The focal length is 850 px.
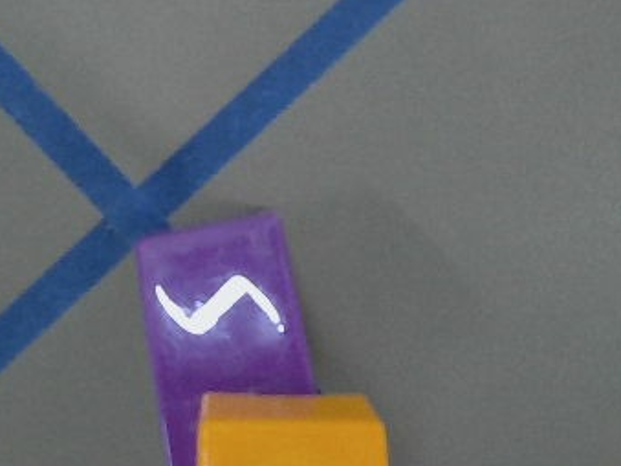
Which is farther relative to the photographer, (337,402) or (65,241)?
(65,241)

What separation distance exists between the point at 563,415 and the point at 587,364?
13 mm

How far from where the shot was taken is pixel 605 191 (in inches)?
7.81

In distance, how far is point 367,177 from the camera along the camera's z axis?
0.636 feet

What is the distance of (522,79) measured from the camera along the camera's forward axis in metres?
0.195

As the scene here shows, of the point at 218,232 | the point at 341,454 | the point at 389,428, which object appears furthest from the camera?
the point at 389,428

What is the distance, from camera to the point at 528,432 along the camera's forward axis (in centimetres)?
20.2

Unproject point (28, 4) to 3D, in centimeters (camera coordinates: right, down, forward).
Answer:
(-6.4, -5.2, 18.5)

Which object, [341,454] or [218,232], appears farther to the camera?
[218,232]

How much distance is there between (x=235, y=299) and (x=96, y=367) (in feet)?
0.140

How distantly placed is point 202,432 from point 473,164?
9.1cm

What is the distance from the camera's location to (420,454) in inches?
7.90

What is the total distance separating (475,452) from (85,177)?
0.109 m

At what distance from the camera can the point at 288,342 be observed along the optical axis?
175mm

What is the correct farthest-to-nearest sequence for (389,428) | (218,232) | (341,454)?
(389,428)
(218,232)
(341,454)

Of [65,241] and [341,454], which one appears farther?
[65,241]

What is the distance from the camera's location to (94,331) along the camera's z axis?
192mm

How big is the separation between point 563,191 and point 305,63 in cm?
6.5

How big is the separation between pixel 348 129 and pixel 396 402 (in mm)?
63

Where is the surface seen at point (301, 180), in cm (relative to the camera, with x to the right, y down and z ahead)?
(-0.2, -1.2, 19.3)

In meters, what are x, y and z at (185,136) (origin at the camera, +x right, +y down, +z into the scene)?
(-0.028, -0.022, 0.190)

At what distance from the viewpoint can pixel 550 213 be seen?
0.649 feet

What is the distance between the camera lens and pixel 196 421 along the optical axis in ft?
0.572
